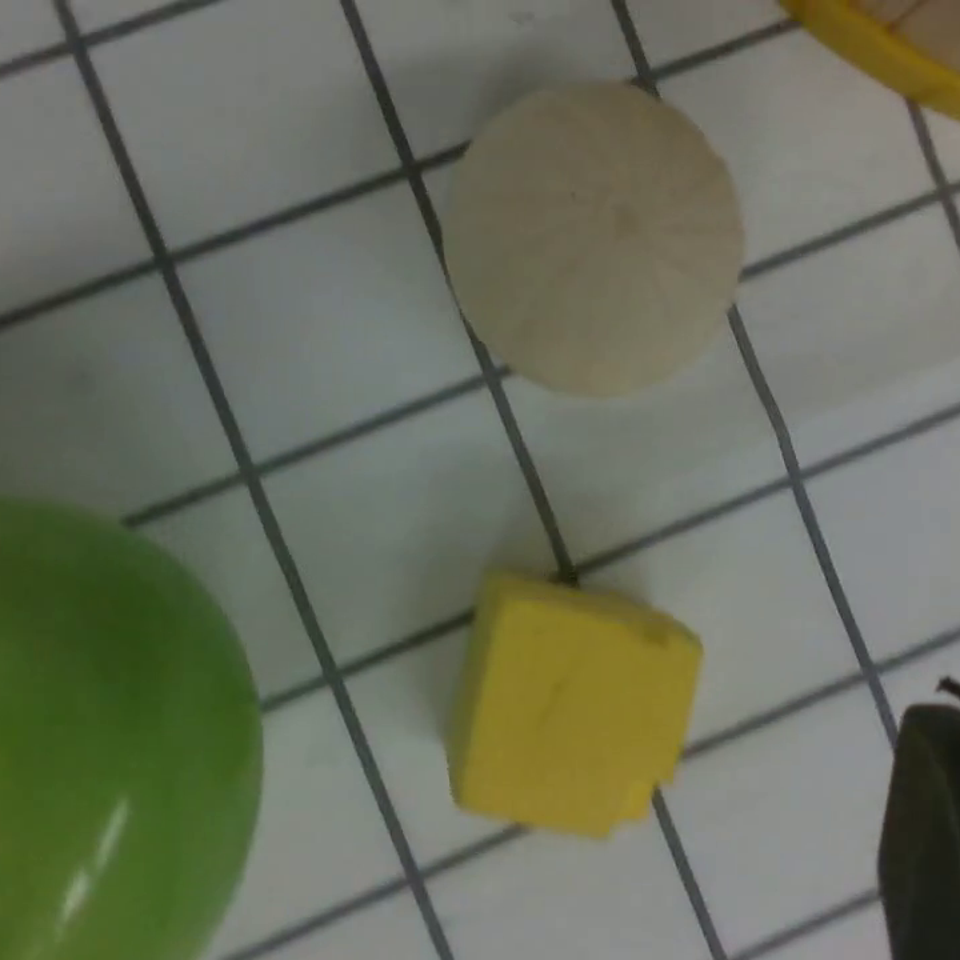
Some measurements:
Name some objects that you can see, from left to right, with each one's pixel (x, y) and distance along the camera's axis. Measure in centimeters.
- yellow block: [574, 706], 19.8 cm
- beige round disc: [595, 242], 20.2 cm

